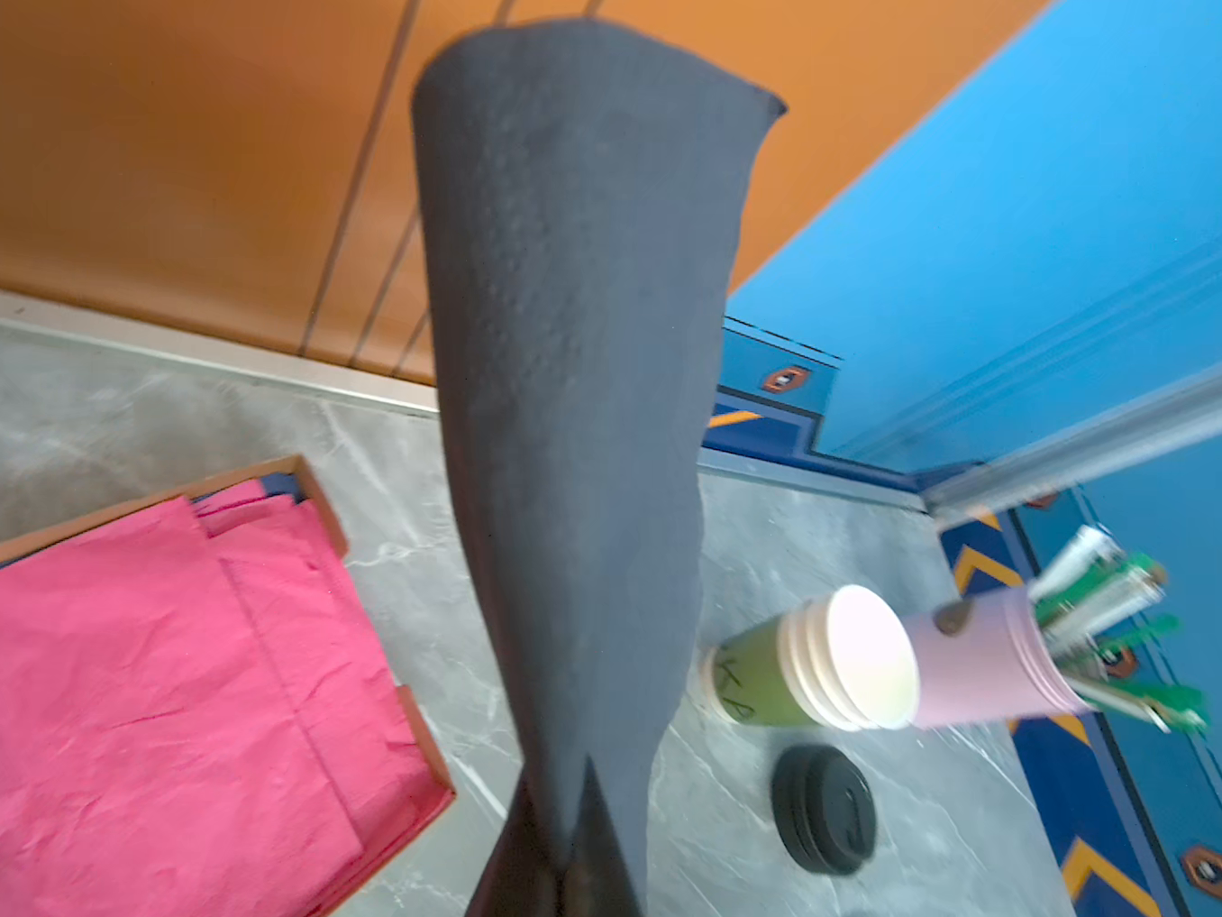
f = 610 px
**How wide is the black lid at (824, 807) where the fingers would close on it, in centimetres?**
around 8.6 centimetres

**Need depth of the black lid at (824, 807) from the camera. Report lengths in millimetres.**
around 479 millimetres

